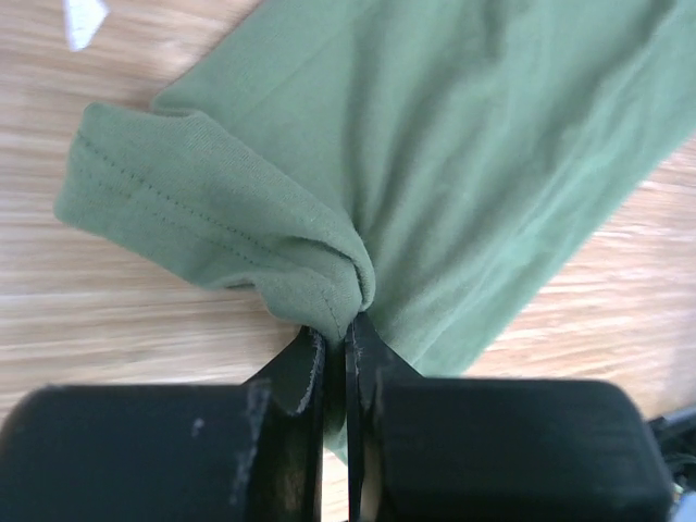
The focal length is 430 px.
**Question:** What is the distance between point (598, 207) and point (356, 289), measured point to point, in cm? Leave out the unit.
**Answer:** 14.4

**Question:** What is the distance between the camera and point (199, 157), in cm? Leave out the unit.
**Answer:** 11.2

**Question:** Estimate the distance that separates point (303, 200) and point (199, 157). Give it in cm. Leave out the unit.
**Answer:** 3.1

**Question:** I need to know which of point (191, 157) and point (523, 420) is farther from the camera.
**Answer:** point (191, 157)

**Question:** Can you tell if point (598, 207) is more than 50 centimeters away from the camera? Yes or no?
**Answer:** no

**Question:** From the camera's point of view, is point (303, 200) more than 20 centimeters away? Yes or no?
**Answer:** no

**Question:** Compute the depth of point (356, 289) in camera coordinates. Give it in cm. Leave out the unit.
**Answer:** 14.2

